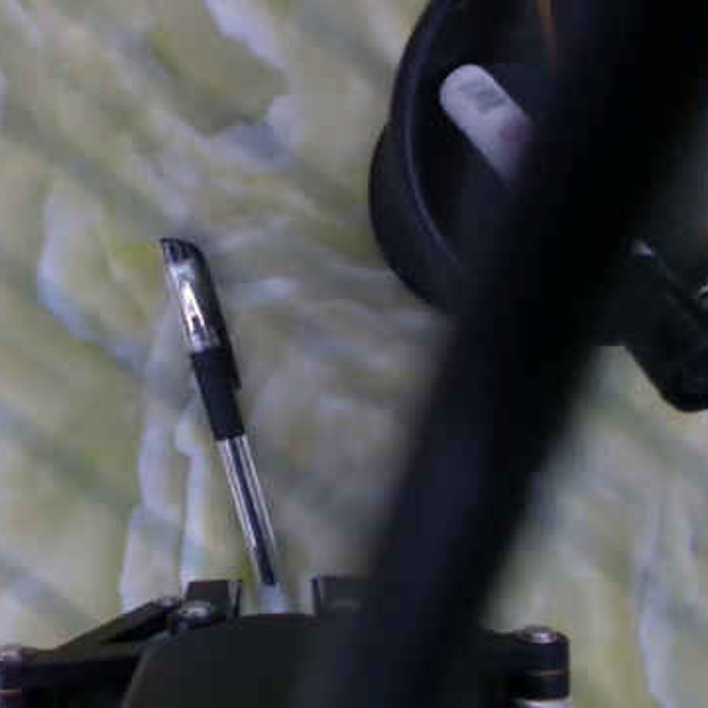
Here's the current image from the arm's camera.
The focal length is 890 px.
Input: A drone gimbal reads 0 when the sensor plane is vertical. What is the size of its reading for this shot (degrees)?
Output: 85
